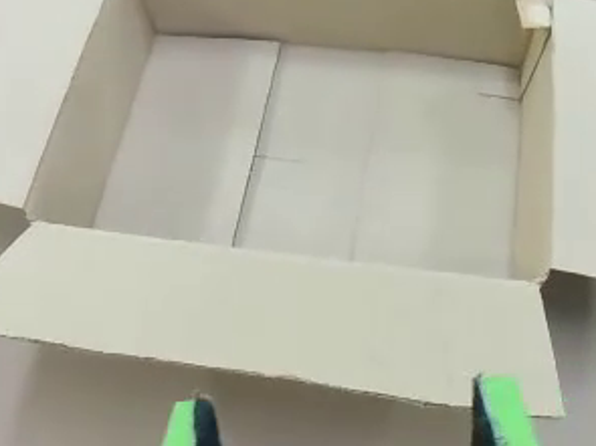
Input: distance the surface at (x=445, y=89) and the surface at (x=308, y=247)
I need it in cm.
Output: About 19.1 cm.
Input: How much farther from the viewer is the surface at (x=576, y=146) than the surface at (x=384, y=346)? I need it in cm.
Output: About 9.6 cm.
Input: How far off is the surface at (x=415, y=120) from whoever took this picture? I need it in cm.
Output: About 61.4 cm.
Input: I wonder if the surface at (x=445, y=89) is further away from the camera than the surface at (x=47, y=49). Yes or no?
Output: Yes.
